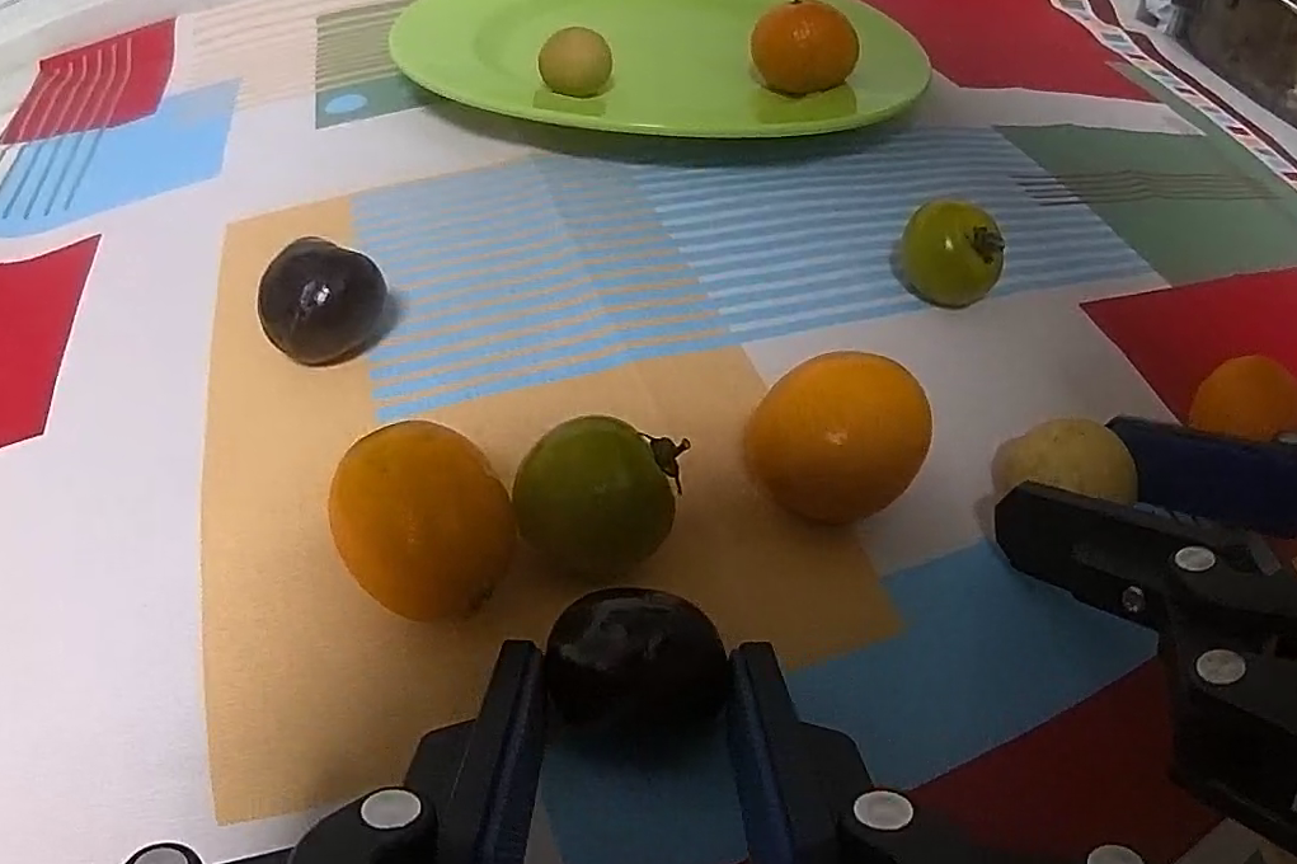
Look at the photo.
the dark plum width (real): 26 millimetres
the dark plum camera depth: 106 millimetres
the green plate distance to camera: 283 millimetres
